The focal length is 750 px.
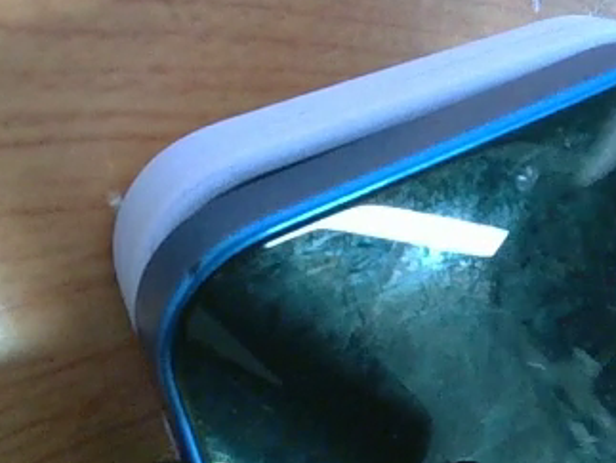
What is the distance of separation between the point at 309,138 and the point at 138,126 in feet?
0.064

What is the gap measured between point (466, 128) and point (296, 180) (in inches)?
0.83

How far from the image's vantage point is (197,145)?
8.5cm

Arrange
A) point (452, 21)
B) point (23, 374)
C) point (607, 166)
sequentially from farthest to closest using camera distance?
point (452, 21) > point (607, 166) > point (23, 374)

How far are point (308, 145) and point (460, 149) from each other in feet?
0.057

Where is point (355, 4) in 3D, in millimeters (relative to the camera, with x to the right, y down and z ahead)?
(7, -32, 107)

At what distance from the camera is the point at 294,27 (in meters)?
0.098

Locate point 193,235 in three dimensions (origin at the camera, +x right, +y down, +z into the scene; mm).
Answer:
(-12, 0, 76)

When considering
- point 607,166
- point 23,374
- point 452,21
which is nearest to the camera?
point 23,374

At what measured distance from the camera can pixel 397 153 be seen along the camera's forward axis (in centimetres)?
8.4

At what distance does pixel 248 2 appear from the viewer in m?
0.090

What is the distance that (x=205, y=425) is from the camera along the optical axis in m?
0.081

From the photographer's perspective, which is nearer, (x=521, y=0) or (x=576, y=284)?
(x=576, y=284)

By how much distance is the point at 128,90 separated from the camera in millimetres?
79

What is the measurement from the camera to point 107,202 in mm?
81

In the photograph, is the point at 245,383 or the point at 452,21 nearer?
the point at 245,383

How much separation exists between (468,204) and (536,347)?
31 mm

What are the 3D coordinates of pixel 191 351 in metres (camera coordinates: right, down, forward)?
(-0.012, 0.012, 0.077)

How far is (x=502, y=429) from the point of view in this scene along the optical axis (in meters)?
0.111

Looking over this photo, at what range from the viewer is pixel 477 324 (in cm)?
9.9

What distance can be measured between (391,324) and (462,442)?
2.8cm

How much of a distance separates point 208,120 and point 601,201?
54mm
